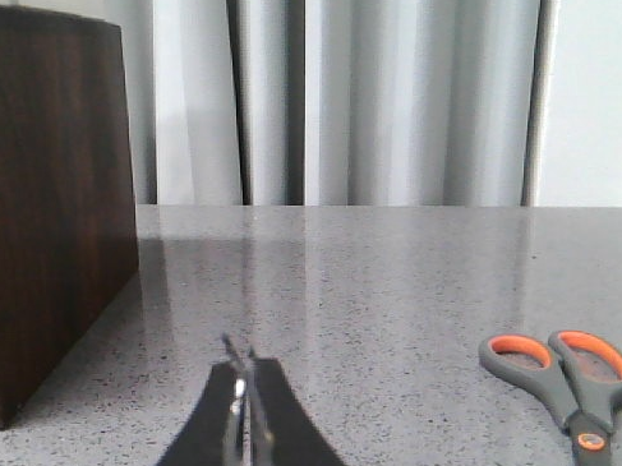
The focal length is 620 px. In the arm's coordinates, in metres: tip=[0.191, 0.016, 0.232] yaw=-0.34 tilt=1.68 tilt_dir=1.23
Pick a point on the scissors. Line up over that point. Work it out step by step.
Scissors: at (581, 401)
Where the gripper would land: below the picture
Gap right in the picture: about 0.164 m
Gap up in the picture: about 0.180 m
Picture right, in the arm's axes = (cos(yaw), sin(yaw)) = (cos(-0.34), sin(-0.34)) = (0.943, -0.333)
Picture up, in the arm's axes = (-sin(yaw), cos(yaw)) = (0.333, 0.943)
Move = gap right * picture right + gap up * picture up = 0.164 * (0.943, -0.333) + 0.180 * (0.333, 0.943) = (0.215, 0.115) m
Goal = tip + move = (0.191, 0.016) + (0.215, 0.115) = (0.406, 0.131) m
Distance to move = sqrt(0.215^2 + 0.115^2) = 0.244 m
Lined up already (within 0.02 m)? 0.244 >= 0.02, so no
